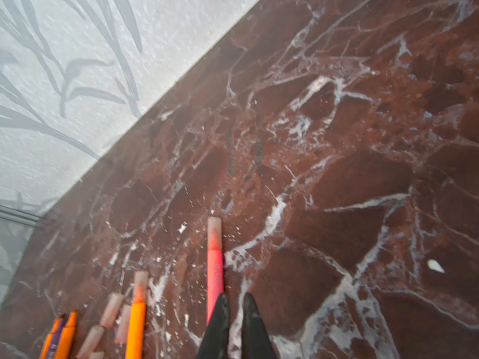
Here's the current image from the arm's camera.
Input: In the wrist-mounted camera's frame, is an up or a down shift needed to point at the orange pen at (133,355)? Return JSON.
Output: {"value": "down"}
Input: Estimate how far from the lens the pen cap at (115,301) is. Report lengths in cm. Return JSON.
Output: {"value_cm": 28.0}
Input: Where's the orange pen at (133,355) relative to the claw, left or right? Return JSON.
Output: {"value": "left"}
